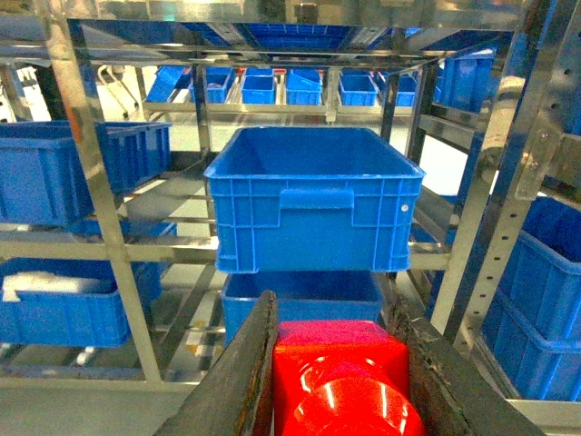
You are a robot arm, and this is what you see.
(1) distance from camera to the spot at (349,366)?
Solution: 3.0 in.
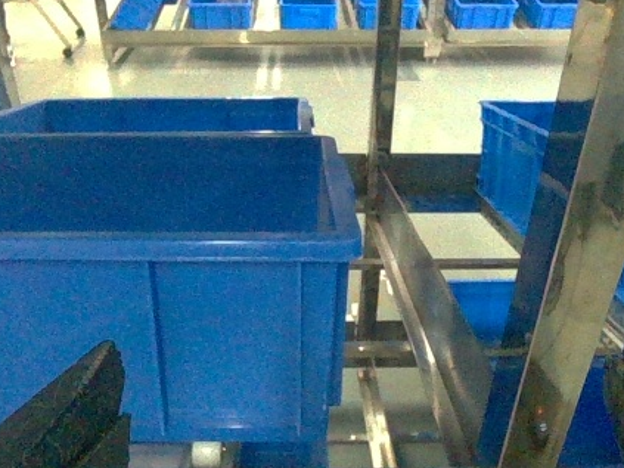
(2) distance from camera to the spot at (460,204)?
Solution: 41.7 in.
